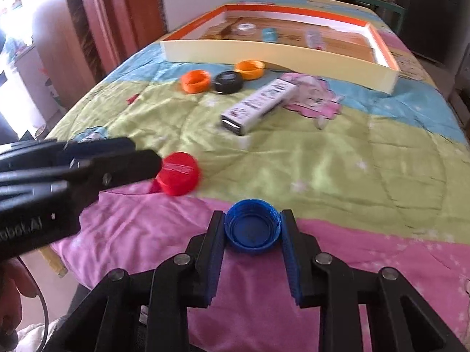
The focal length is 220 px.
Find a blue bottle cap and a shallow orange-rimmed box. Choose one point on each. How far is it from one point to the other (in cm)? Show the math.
Blue bottle cap: at (252, 225), depth ≈ 11.9 cm
Shallow orange-rimmed box: at (388, 77), depth ≈ 20.1 cm
Gap across the image ≈ 19.7 cm
Depth gap = 20.1 - 11.9 = 8.2 cm
Straight-line distance = √(gap across the image² + depth gap²) = √(19.7² + 8.2²) = 21.3 cm
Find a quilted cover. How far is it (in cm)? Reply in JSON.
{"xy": [328, 167], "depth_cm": 15.3}
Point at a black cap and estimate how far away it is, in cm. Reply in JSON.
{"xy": [228, 81], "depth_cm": 20.9}
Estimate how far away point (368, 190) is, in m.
0.139
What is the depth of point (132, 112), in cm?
20.3
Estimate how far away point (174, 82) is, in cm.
23.1
